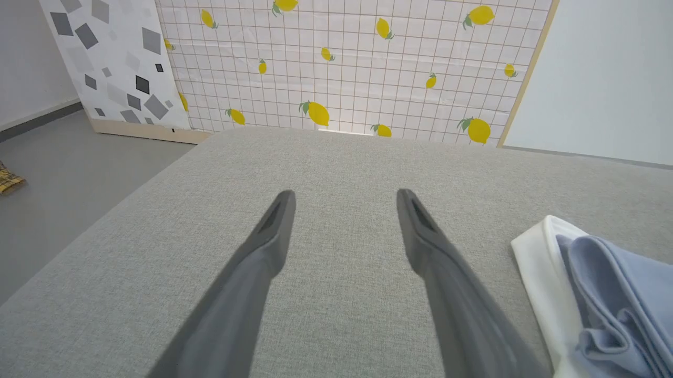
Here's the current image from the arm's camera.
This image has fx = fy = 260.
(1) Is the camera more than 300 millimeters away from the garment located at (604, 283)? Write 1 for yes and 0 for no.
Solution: 0
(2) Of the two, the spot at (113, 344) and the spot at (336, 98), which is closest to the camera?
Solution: spot at (113, 344)
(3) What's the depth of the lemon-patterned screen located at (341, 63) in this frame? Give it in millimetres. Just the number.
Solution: 891
